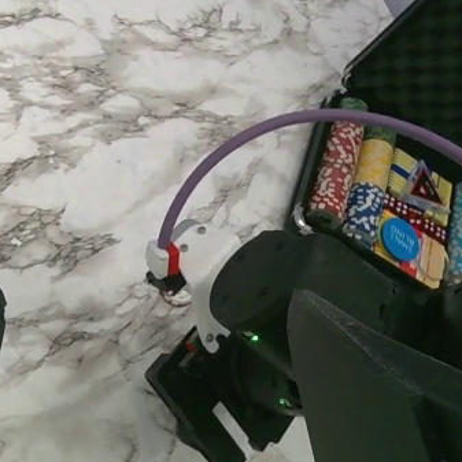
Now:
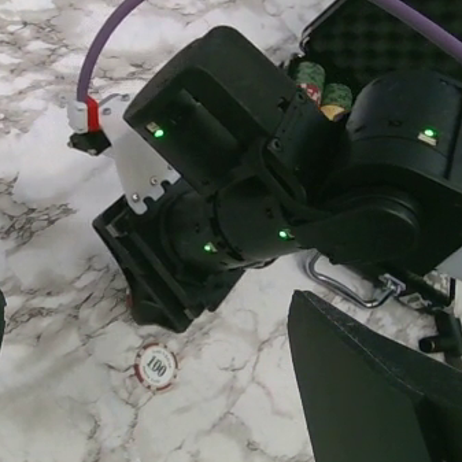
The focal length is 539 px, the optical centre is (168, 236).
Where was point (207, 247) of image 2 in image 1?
moved
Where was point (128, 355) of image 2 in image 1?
hidden
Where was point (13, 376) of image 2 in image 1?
[53, 396]
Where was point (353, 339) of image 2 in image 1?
on the gripper
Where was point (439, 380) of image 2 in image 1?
on the gripper
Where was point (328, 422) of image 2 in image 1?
on the gripper
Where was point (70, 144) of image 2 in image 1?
moved
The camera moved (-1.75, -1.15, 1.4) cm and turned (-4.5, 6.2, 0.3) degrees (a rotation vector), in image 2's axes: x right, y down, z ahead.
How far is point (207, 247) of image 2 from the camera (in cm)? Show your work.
Match in image 1: it moved, so can't triangulate
Depth by eye ~ 32.6 cm
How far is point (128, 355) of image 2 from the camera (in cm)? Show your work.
Match in image 1: hidden, so can't triangulate
Depth by eye ~ 45.0 cm
